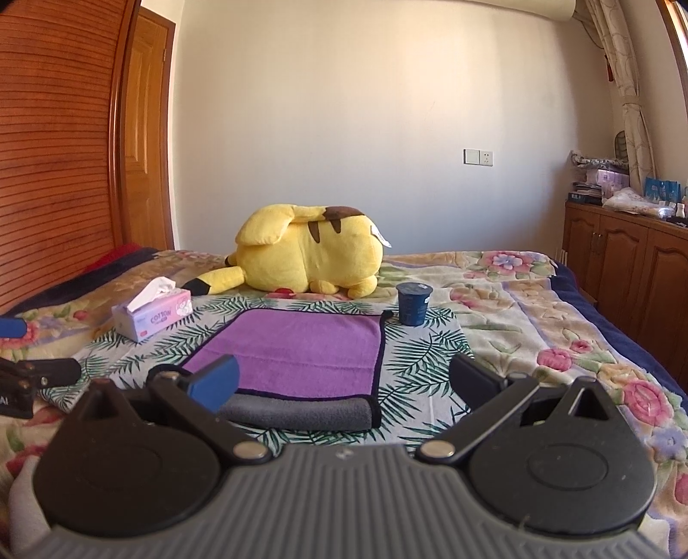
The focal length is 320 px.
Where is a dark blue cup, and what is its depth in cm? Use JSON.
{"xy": [414, 296], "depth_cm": 54.6}
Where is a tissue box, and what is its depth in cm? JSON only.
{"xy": [156, 315], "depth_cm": 50.9}
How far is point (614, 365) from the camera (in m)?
0.398
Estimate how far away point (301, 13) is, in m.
1.386
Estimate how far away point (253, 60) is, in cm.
152.1
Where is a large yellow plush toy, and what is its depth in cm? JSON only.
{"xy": [321, 249], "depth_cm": 76.7}
